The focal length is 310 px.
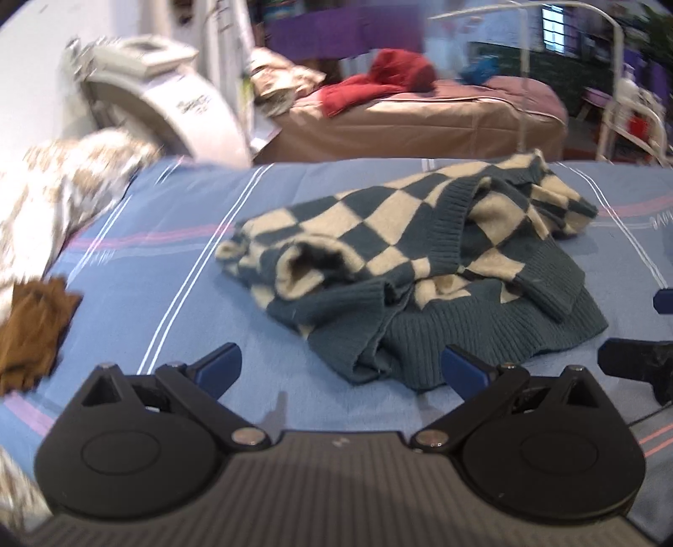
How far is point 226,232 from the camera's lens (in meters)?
0.442

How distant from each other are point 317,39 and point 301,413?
214.6 centimetres

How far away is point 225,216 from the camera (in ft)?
1.562

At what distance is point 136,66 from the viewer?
24.40 inches

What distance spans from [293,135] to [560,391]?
126.1 cm

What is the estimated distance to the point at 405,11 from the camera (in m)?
1.441

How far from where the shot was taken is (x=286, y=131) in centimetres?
115.8

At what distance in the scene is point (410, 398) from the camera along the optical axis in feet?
0.744

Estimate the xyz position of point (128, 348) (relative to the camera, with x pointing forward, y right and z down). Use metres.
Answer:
(0.291, -0.241, 0.086)

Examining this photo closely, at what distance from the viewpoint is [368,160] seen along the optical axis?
0.548 meters

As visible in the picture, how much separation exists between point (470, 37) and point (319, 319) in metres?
3.908

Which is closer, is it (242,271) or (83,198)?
(242,271)

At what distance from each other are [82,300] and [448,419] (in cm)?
52.5

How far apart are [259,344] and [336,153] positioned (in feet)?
3.432

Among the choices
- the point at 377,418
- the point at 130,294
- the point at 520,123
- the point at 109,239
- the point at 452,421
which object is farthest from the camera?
the point at 520,123

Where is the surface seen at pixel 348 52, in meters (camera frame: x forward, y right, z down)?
(1.677, 0.053, -1.425)

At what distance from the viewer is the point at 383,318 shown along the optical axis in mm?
248

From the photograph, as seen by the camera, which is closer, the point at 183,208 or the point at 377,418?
the point at 377,418

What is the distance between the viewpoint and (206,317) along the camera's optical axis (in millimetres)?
317

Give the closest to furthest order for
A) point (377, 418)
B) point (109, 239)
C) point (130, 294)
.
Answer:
point (377, 418) < point (130, 294) < point (109, 239)

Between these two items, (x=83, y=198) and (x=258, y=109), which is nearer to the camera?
(x=83, y=198)

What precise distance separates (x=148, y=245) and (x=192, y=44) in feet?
3.421

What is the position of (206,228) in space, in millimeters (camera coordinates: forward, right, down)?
(456, -208, -68)
